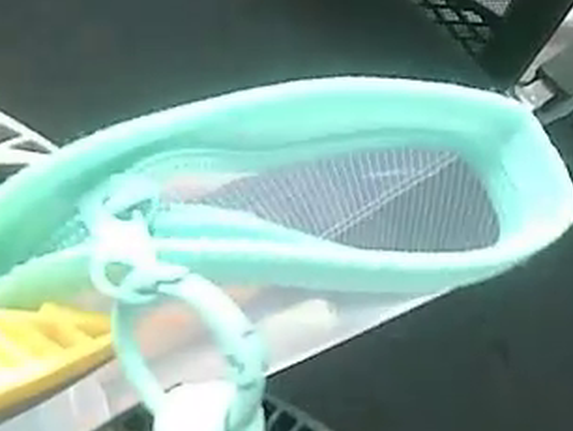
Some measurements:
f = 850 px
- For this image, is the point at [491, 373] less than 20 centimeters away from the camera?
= no
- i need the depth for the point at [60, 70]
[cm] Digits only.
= 41.6
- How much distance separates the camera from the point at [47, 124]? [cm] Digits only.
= 39.6
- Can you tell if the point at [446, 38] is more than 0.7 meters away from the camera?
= no
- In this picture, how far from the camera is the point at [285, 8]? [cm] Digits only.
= 49.7
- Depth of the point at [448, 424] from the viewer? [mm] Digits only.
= 375
